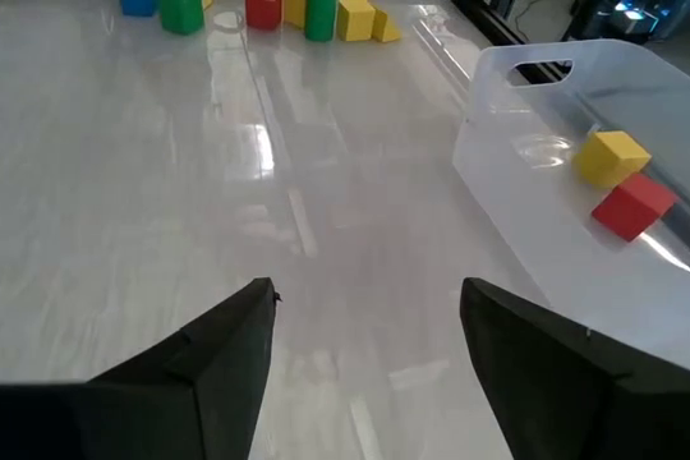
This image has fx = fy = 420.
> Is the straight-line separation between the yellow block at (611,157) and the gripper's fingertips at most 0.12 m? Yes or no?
no
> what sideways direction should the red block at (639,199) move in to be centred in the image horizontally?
left
